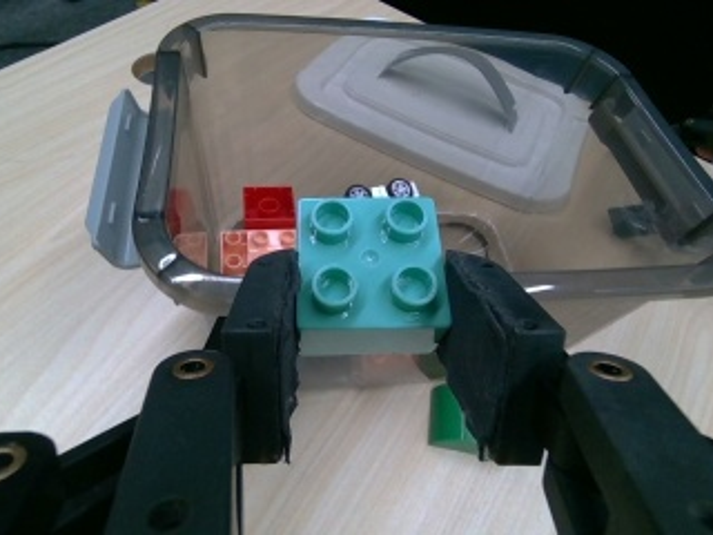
Question: Point (596,299) further away than point (81,295)?
(A) No (B) Yes
Answer: A

Question: Point (172,152) further away than point (455,141)?
(A) Yes (B) No
Answer: B

Question: Point (433,81) further away than point (76,85)?
(A) No (B) Yes
Answer: A

Question: How far into the scene is point (72,72), counting from the camera?
(A) 24 inches (B) 15 inches
Answer: B

